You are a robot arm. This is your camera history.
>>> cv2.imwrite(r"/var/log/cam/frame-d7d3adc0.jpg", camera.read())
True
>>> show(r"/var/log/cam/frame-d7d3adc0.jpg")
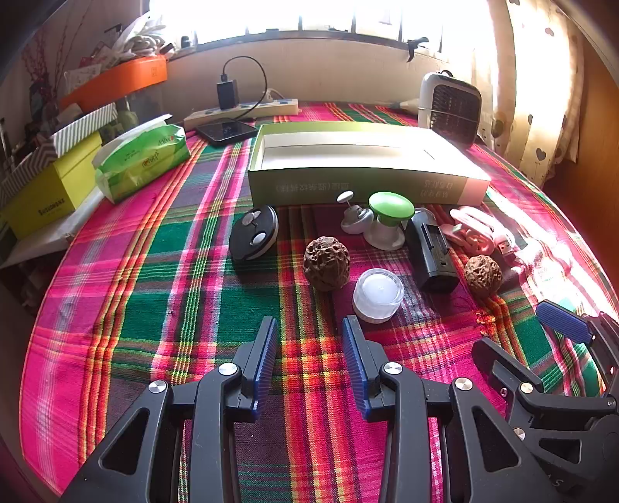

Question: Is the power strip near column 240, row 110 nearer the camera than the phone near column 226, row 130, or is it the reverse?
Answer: phone

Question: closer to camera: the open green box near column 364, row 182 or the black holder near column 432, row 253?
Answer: black holder

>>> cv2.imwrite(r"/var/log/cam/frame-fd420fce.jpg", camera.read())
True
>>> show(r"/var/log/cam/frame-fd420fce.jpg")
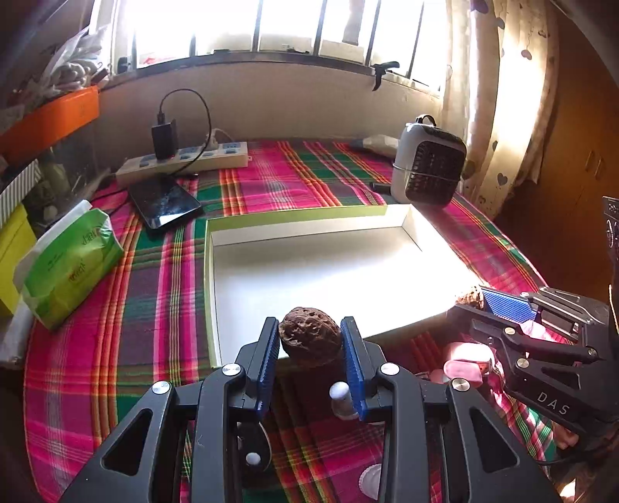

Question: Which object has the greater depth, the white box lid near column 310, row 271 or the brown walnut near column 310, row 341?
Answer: white box lid

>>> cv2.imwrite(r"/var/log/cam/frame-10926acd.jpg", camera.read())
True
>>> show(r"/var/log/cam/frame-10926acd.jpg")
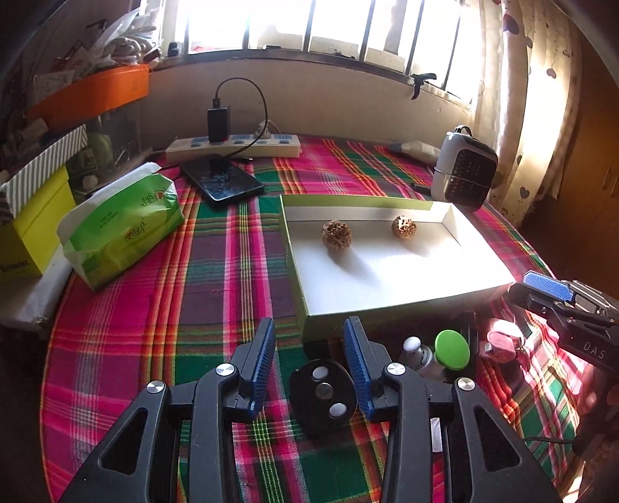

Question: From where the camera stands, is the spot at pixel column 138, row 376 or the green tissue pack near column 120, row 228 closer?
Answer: spot at pixel column 138, row 376

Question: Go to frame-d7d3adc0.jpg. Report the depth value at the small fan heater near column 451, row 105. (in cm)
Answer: 27.8

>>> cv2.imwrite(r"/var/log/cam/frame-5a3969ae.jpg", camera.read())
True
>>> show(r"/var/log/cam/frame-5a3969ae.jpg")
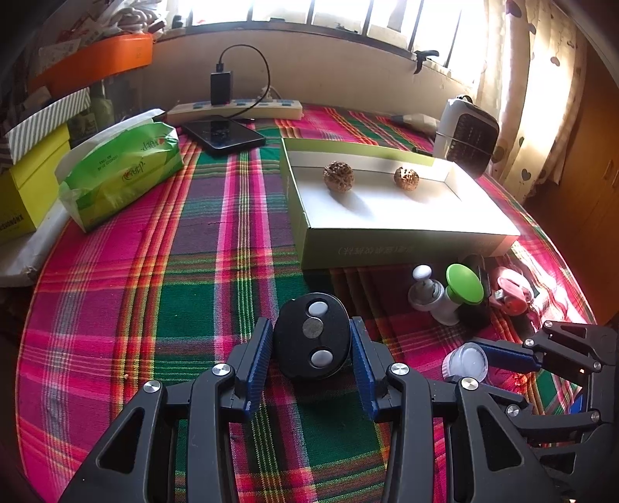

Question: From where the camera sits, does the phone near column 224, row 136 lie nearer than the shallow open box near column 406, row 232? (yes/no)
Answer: No

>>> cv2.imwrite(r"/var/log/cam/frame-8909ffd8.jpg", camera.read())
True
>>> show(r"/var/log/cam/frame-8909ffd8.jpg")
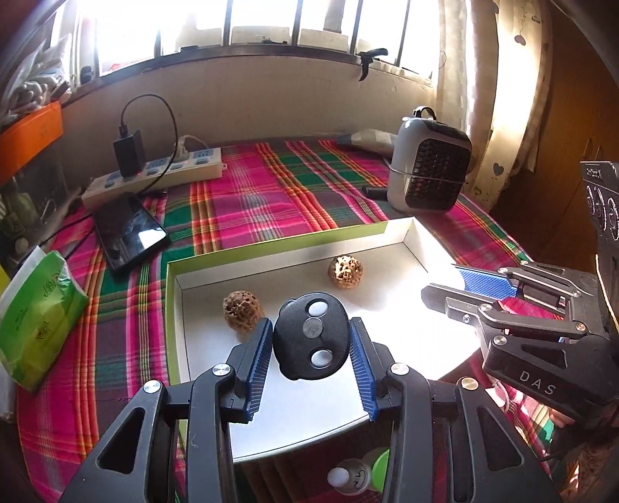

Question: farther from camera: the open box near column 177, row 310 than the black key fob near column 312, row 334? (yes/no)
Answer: Yes

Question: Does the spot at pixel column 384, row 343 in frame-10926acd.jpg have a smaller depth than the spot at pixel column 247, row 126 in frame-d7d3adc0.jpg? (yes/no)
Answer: Yes

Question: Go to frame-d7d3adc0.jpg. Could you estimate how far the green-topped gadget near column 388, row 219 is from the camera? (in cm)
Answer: 14.8

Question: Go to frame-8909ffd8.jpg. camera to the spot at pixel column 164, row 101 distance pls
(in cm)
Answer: 31.4

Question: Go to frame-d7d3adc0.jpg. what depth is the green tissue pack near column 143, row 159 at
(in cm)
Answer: 23.2

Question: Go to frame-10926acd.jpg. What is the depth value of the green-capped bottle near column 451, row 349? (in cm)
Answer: 14.1

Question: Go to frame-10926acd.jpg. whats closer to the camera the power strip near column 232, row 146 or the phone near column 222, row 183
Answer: phone

